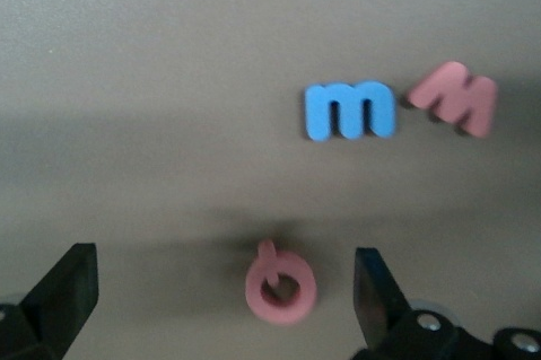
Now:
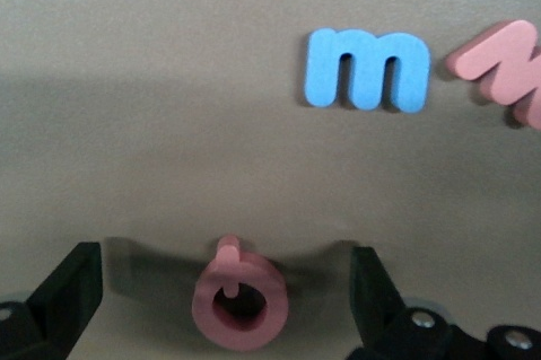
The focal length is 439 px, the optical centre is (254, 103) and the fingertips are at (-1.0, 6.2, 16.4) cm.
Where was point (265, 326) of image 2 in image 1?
[302, 303]
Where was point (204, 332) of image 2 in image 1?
[255, 311]
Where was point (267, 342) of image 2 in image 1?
[303, 313]
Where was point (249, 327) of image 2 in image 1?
[289, 305]
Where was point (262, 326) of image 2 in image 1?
[299, 303]
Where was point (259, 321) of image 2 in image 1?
[296, 299]
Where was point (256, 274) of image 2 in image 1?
[289, 265]
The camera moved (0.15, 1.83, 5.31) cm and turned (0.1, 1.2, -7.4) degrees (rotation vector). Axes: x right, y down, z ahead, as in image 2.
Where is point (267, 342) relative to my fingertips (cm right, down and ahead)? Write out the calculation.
In image 1: (303, 313)
Lens distortion: small
With the camera's turn undone = (303, 313) rotated by (-0.1, -1.2, 7.4) degrees = (266, 318)
Shift in y = 318 - 342 = -24 px
Pixels from centre = 318 - 103 = 215 px
Depth = (focal length * move down - pixels from centre * move ahead) / shift = (439 * 1.83 - 215 * 5.31) / (-24) = (803.37 - 1141.65) / (-24) = -338.28 / (-24) = 14.1 cm
Right of the camera = (x - centre x) * depth / focal length = (267 - 254) * 14.1 / 439 = 0.4 cm
Down from the camera = (y - centre y) * depth / focal length = (342 - 103) * 14.1 / 439 = 7.7 cm
From the fingertips = (right, down, depth) - fingertips = (0.4, 7.7, 14.1) - (-1.0, 6.2, 16.4) = (1.4, 1.5, -2.3) cm
Between the fingers? maybe
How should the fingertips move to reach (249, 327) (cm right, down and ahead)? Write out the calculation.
In image 1: (289, 305)
Lens distortion: small
With the camera's turn undone = (289, 305) rotated by (-0.1, -1.2, 7.4) degrees = (253, 308)
Shift in y = 308 - 327 = -19 px
Pixels from centre = 308 - 103 = 205 px
Depth = (focal length * move down - pixels from centre * move ahead) / shift = (439 * 1.83 - 205 * 5.31) / (-19) = (803.37 - 1088.55) / (-19) = -285.18 / (-19) = 15.0 cm
Right of the camera = (x - centre x) * depth / focal length = (249 - 254) * 15.0 / 439 = -0.2 cm
Down from the camera = (y - centre y) * depth / focal length = (327 - 103) * 15.0 / 439 = 7.7 cm
From the fingertips = (right, down, depth) - fingertips = (-0.2, 7.7, 15.0) - (-1.0, 6.2, 16.4) = (0.8, 1.5, -1.4) cm
Between the fingers? maybe
